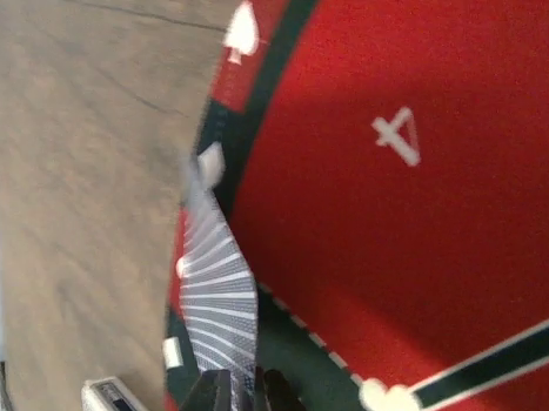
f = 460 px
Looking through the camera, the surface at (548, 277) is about 79 mm away.
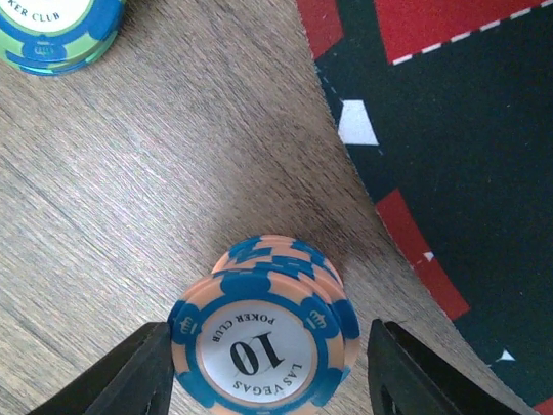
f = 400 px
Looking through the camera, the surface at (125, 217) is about 119 mm away.
